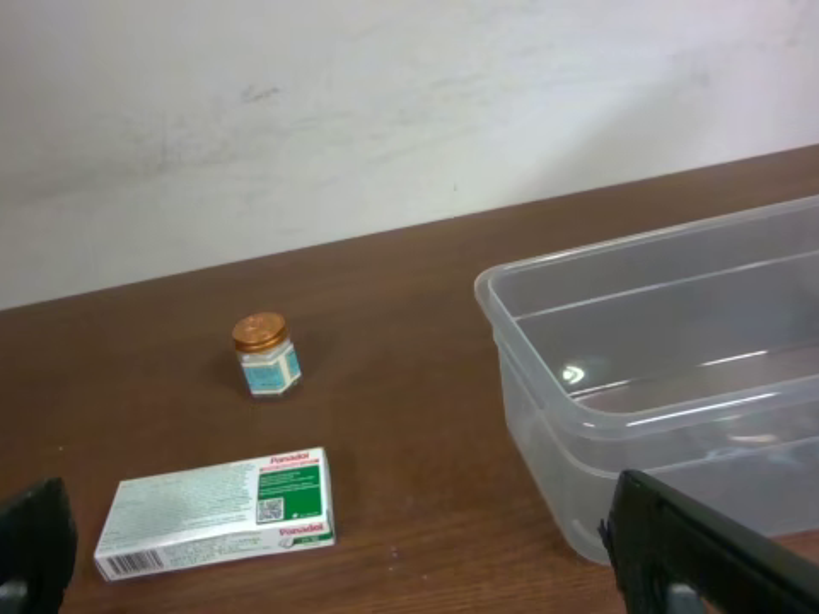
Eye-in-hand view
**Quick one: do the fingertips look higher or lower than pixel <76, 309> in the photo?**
The fingertips are lower in the photo.

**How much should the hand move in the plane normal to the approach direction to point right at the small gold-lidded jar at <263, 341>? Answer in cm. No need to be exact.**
To line the gripper up with the small gold-lidded jar at <263, 341> in its own frame, it should move 6 cm to the left and 12 cm down.

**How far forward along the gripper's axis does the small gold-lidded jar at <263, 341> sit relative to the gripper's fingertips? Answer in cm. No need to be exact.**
The approach depth from the fingertips to the small gold-lidded jar at <263, 341> is about 27 cm.

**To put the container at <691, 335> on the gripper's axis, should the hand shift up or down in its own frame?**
To aim directly at the container at <691, 335>, the end effector must shift, in its own frame, down.

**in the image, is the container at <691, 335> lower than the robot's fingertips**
No.

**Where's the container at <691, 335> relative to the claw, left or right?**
The lateral correction needed for the container at <691, 335> is to the right.

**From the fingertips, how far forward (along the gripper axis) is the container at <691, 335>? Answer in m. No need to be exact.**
The along-axis distance from the fingertips to the container at <691, 335> works out to 0.21 m.

